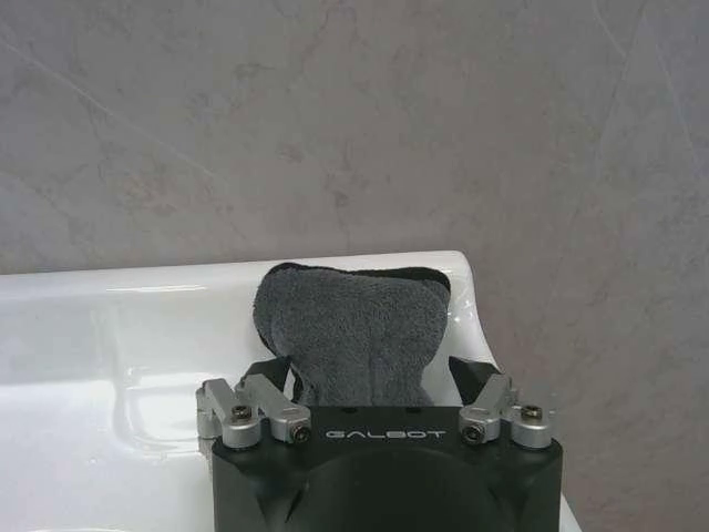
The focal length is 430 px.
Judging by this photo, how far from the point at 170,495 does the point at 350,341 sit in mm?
123

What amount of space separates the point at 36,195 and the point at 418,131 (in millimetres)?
206

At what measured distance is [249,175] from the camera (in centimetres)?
23.5

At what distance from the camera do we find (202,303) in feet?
0.82

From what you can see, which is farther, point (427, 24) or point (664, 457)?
point (664, 457)

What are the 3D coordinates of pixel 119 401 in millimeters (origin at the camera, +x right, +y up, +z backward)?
(-134, -79, -252)

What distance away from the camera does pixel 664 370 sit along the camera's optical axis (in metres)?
0.38

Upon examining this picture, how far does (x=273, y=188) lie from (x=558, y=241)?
0.19m

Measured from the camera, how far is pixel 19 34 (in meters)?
0.19

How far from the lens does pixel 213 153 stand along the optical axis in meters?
0.23

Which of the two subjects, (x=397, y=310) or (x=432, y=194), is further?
(x=432, y=194)

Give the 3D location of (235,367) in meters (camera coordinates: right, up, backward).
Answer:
(-0.065, -0.058, -0.251)

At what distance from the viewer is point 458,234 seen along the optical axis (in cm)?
27.3

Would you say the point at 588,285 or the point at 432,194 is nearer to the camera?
the point at 432,194

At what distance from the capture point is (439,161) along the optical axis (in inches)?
9.53

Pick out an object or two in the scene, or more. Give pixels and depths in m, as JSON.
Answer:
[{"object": "dark grey towel", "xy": [352, 334], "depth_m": 0.201}]

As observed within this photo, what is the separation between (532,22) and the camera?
206 millimetres

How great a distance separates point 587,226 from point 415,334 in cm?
15.8
